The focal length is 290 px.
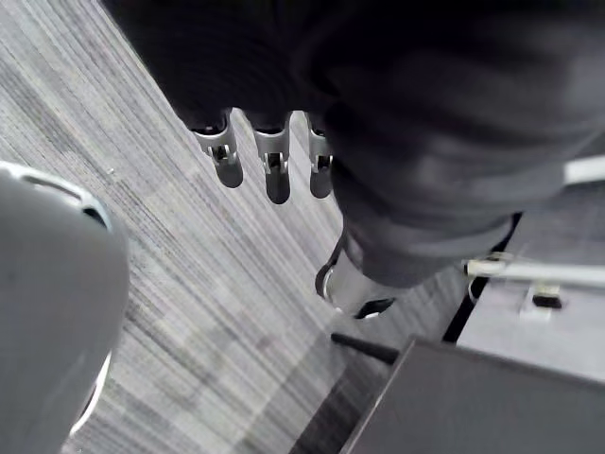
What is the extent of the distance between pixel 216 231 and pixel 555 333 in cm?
109.8

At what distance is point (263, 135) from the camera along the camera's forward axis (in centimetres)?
14.5

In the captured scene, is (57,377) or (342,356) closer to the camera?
(57,377)

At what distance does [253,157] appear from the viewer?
0.694 metres

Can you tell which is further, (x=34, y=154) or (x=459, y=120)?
(x=34, y=154)

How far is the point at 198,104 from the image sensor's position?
0.096 m

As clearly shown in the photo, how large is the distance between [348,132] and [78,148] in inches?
24.17

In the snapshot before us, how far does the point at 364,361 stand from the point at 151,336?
627mm

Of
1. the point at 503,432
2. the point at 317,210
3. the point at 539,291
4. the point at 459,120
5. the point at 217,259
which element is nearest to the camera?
the point at 459,120

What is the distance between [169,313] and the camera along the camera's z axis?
1.924 ft

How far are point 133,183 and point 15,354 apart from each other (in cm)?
46.6

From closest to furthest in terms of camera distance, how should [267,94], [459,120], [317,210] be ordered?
[459,120]
[267,94]
[317,210]

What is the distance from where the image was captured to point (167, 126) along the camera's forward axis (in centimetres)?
58.1

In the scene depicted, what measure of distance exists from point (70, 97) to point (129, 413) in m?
0.583

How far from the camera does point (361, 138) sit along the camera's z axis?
64 mm

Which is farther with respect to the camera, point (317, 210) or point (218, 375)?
point (317, 210)

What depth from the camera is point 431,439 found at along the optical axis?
0.460 metres

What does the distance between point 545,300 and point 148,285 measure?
1263mm

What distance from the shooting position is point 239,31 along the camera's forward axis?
0.208ft

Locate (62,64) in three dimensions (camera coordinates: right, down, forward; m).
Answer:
(-0.424, -0.294, 0.483)

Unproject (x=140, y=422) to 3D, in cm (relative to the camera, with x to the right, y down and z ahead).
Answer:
(-33.0, 35.9, 55.3)

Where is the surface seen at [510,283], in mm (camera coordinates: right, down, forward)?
(814, 191, 1167)

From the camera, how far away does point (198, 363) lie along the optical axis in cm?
61.9
